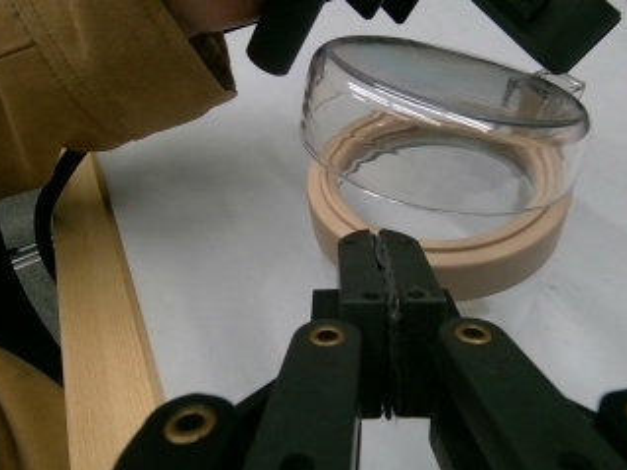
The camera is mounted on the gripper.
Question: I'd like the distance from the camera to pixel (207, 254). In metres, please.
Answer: I'd estimate 0.250 meters.

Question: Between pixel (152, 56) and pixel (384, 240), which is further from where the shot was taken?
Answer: Pixel (152, 56), by depth.

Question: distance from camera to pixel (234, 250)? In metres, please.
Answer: That's 0.248 meters.

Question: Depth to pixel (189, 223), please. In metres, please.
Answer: It's roughly 0.271 meters from the lens.

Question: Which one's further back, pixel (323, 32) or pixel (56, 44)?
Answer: Pixel (323, 32) is the more distant one.

